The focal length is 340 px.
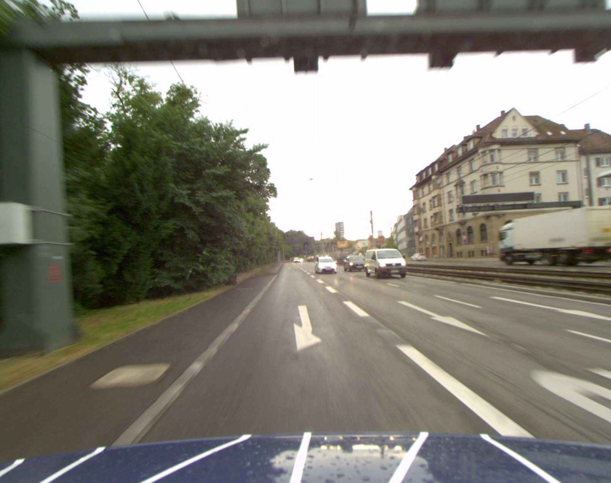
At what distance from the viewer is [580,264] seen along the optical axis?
23537 millimetres

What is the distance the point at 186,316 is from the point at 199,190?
28.6 ft

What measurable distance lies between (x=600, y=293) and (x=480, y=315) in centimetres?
610

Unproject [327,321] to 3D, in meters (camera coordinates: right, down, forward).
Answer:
(0.56, 2.11, 8.95)

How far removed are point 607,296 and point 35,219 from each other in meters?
14.5

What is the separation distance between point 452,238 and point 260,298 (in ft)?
178

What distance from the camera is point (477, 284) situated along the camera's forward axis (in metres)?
16.0

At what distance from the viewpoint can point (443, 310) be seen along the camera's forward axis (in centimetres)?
1009

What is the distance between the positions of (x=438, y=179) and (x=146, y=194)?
60.2 metres

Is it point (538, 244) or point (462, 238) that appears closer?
point (538, 244)

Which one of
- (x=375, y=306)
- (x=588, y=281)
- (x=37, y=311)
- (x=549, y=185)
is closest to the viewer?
(x=37, y=311)

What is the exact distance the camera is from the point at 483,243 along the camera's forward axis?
5119cm

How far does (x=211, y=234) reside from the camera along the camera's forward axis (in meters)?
18.8

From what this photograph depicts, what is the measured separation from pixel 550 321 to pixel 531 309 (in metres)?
1.77

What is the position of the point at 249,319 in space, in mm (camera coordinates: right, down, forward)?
(-1554, 2171, 9436)

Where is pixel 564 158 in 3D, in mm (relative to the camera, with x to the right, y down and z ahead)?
(38938, -12317, 52379)

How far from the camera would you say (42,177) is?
6.12m

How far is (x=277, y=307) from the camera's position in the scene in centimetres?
1156

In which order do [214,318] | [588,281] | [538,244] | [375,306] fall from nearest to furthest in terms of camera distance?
1. [214,318]
2. [375,306]
3. [588,281]
4. [538,244]

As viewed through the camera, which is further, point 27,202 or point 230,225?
point 230,225

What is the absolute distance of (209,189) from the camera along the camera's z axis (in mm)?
19082

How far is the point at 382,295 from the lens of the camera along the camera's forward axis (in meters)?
14.2
